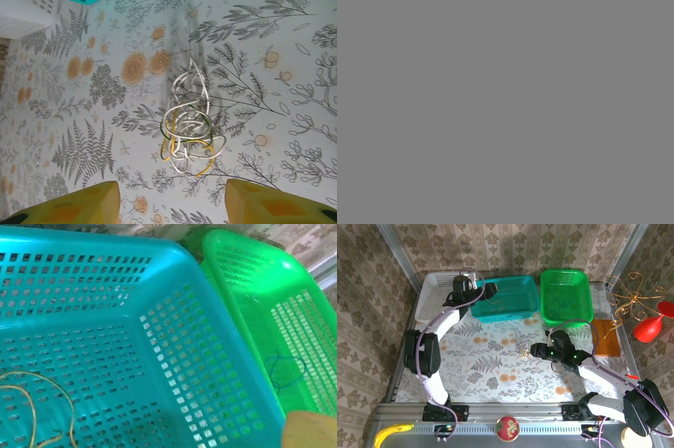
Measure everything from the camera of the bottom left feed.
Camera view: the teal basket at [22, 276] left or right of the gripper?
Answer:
Left.
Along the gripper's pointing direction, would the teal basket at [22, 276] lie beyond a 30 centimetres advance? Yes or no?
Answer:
No.
